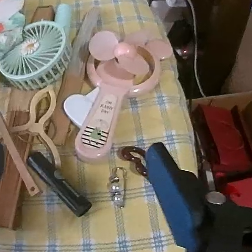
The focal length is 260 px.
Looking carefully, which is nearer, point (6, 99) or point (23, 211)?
point (23, 211)

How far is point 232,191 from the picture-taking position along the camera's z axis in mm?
467

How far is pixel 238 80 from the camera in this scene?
55.2 cm

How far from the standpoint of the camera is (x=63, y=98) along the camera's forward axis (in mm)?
276

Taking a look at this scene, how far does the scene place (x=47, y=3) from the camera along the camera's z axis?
364 millimetres

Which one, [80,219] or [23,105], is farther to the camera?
[23,105]

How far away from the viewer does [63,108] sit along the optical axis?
0.266 metres

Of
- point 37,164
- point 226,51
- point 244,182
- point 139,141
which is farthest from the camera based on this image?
point 226,51

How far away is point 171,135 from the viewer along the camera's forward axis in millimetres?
261

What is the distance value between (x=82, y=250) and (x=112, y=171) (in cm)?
7.9

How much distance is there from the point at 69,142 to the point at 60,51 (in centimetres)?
9.2

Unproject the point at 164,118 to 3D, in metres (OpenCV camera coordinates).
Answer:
(0.040, -0.007, 0.270)

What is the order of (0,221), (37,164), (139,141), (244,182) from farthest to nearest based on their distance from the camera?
(244,182), (139,141), (37,164), (0,221)

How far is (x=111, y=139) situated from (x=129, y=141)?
26mm

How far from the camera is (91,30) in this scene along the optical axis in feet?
1.041

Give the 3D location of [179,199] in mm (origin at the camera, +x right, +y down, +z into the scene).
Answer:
(19, 25, 86)

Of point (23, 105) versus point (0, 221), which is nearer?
point (0, 221)

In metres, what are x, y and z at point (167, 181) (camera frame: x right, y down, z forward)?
(0.016, 0.021, 0.096)

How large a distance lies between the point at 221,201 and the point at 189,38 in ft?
1.791

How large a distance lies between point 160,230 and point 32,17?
0.334 m

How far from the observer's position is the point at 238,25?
1.523 ft

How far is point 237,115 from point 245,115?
4.0 centimetres

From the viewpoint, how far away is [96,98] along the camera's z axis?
0.854 ft
